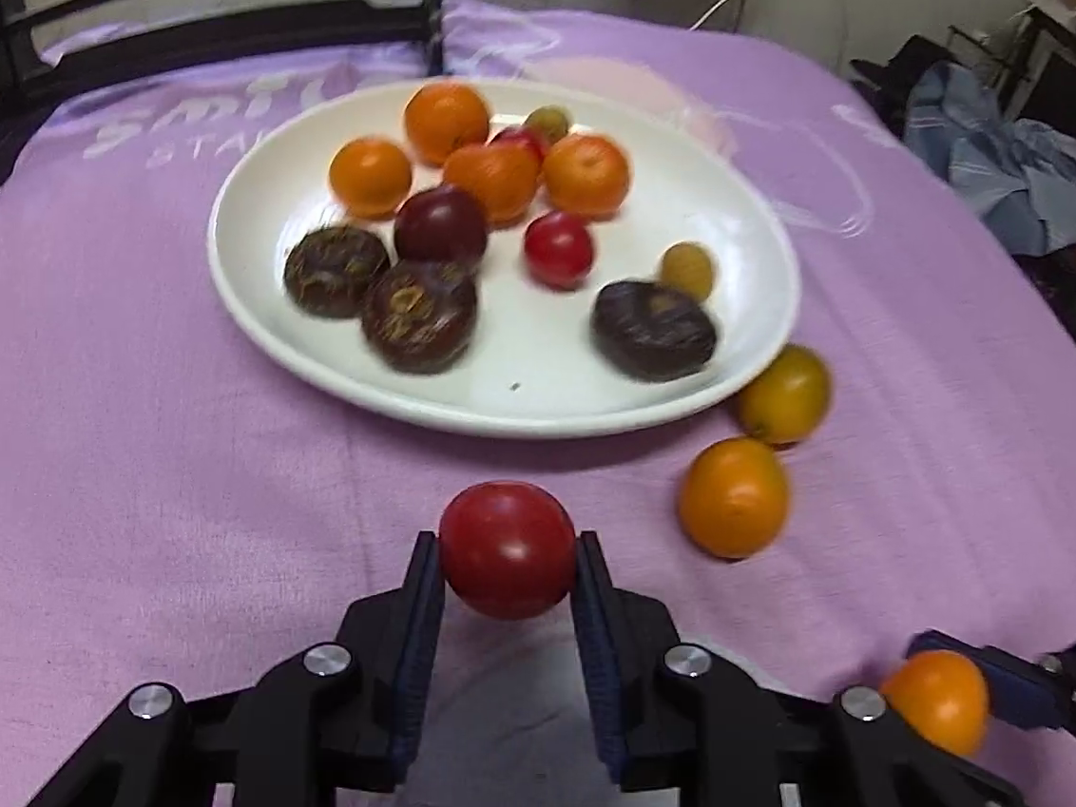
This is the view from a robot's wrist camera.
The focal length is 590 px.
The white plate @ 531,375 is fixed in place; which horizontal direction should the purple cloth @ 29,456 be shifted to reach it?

right

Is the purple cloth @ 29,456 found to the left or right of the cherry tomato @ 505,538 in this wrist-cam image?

left

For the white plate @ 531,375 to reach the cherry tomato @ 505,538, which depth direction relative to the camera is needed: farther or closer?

closer

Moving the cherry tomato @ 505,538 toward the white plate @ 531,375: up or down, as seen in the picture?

up

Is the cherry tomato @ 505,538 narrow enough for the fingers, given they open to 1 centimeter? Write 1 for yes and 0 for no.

0

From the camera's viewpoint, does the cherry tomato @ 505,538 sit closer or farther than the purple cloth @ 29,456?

closer

